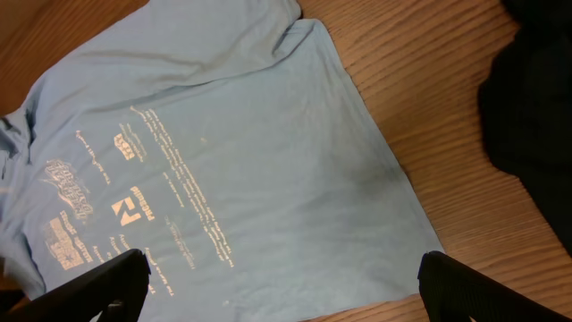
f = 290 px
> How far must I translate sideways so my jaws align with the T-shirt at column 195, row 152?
Left 12.0 cm.
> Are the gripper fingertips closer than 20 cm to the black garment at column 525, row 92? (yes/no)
No.
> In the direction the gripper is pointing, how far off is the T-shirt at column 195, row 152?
28.5 cm.
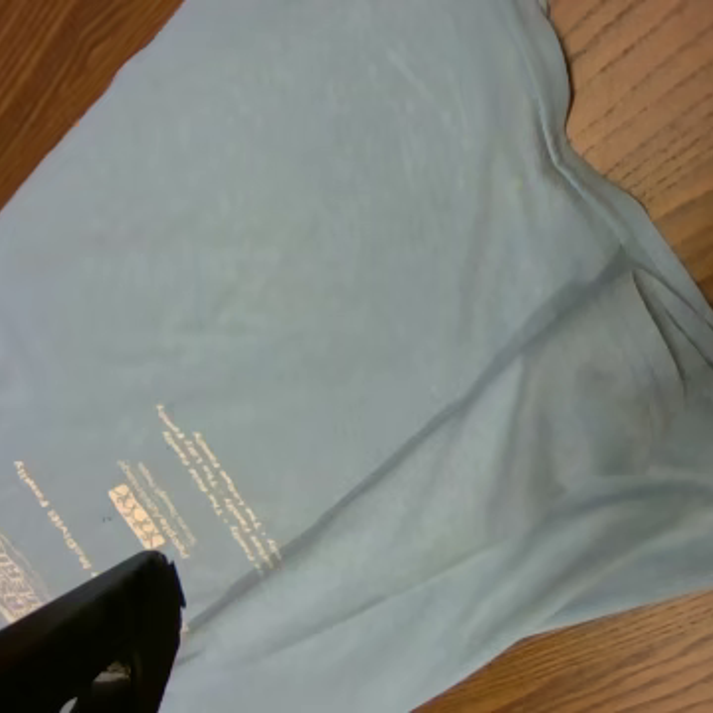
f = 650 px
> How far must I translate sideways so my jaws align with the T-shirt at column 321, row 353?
Left 6.2 cm.
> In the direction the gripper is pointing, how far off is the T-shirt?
19.7 cm.
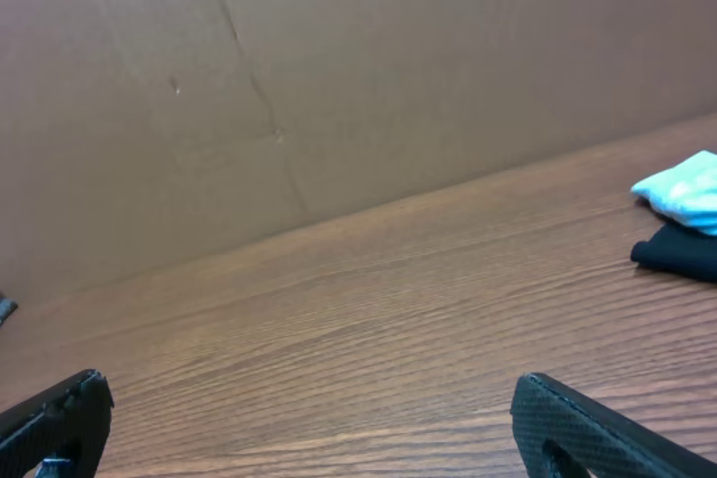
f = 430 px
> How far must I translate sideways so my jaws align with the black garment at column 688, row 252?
Right 28.6 cm.
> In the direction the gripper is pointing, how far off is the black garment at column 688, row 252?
22.1 cm.
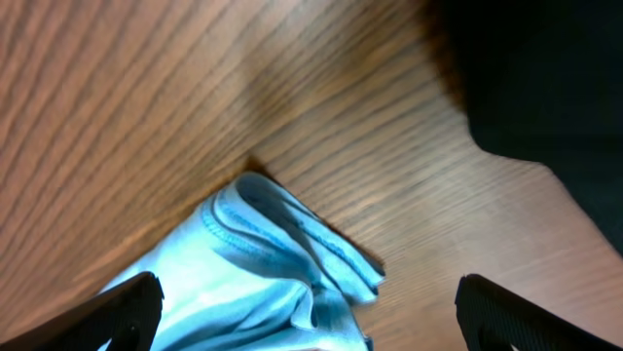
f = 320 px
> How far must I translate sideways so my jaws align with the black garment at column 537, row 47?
Right 7.4 cm.
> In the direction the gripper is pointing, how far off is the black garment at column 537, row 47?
3.7 cm.
